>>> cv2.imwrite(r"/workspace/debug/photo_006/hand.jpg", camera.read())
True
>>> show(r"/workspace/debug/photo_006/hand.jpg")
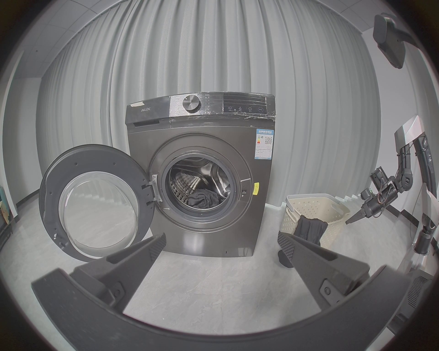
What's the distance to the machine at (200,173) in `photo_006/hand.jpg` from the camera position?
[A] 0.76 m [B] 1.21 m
[A] 0.76 m
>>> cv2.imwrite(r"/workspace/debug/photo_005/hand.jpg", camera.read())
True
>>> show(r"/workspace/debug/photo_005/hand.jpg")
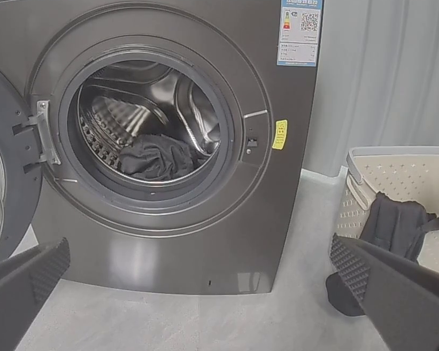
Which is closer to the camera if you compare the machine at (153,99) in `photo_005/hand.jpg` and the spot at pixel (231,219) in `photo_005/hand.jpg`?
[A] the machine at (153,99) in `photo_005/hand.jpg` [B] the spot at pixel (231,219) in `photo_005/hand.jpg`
[B] the spot at pixel (231,219) in `photo_005/hand.jpg`
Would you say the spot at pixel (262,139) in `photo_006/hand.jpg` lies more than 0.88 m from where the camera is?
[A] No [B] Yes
[A] No
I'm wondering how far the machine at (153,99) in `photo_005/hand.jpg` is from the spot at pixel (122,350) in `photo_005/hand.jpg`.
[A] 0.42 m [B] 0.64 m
[B] 0.64 m
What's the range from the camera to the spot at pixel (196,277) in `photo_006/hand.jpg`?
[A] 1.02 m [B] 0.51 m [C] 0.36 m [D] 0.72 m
[B] 0.51 m
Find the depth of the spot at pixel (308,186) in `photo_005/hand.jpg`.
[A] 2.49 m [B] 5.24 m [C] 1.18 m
[C] 1.18 m
